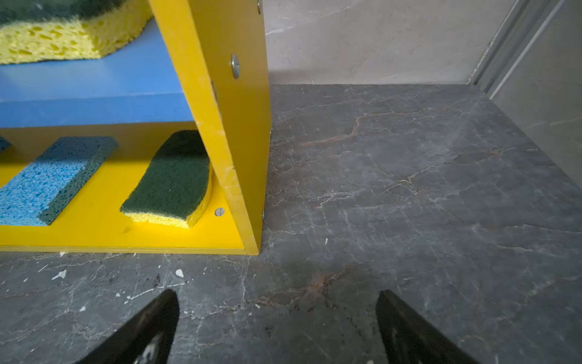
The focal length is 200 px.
**Question:** Gripper-frame vertical error to the blue board seen at (x=124, y=87) in centimetres? Tell me briefly.
**Answer:** That's 8.2 centimetres up, gripper frame.

**Question:** From fingertips to the shelved blue sponge seen at (x=39, y=192), what's the distance in centimetres? Tell me briefly.
**Answer:** The shelved blue sponge seen at (x=39, y=192) is 28.1 centimetres away.

**Question:** how far is the hand from the green sponge seen at (x=168, y=199) at the finger tips
(Unit: centimetres) Tell me briefly.
**Answer:** 14.3 centimetres from the fingertips.

